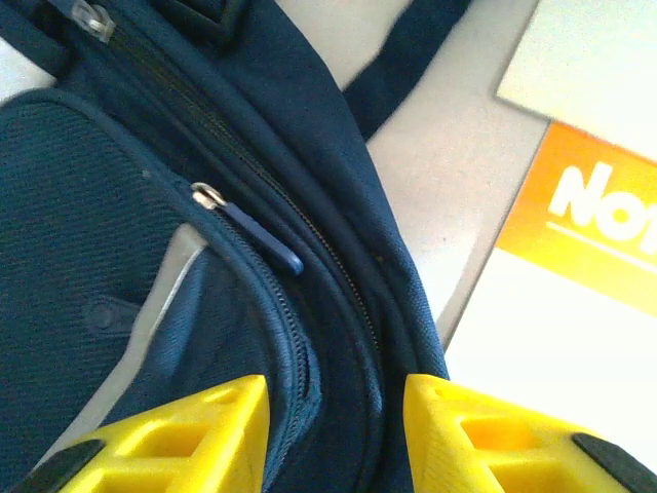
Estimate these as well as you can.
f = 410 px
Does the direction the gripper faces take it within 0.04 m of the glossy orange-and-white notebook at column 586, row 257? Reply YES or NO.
NO

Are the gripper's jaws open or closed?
They're open.

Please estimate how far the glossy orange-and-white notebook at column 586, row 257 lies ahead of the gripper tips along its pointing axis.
0.076 m

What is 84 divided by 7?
84 divided by 7 is 12.

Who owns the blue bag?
Can't tell from the photo.

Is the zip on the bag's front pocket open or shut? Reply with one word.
Shut

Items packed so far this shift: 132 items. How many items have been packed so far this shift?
So far this shift, 132 items have been packed.

